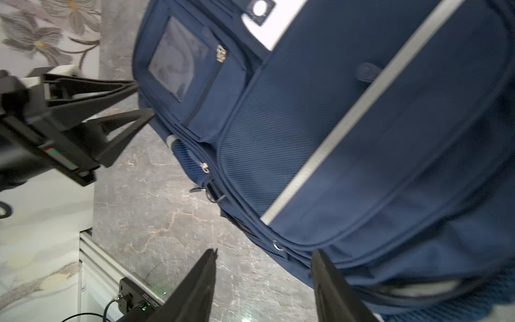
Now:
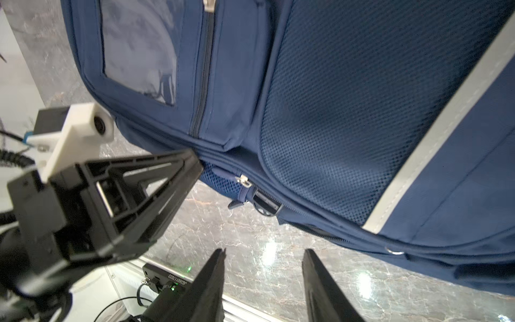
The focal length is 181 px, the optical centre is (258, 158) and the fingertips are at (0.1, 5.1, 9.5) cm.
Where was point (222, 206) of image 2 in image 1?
[215, 225]
